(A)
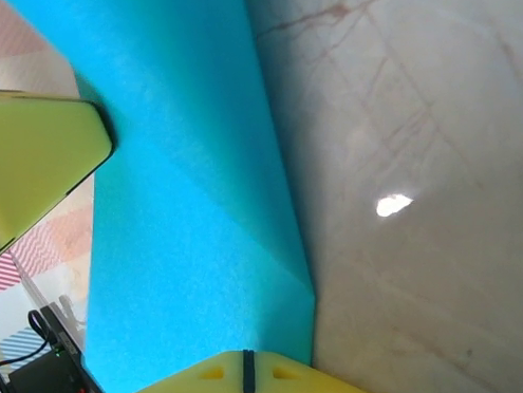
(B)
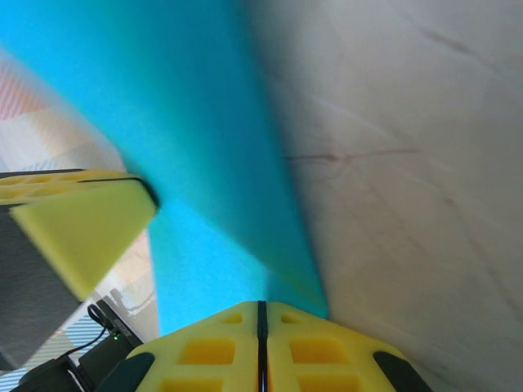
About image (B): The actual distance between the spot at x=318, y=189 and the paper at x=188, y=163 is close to 40 mm.
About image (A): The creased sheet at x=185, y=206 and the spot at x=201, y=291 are 22 mm apart.
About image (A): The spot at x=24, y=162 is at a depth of 97 mm.
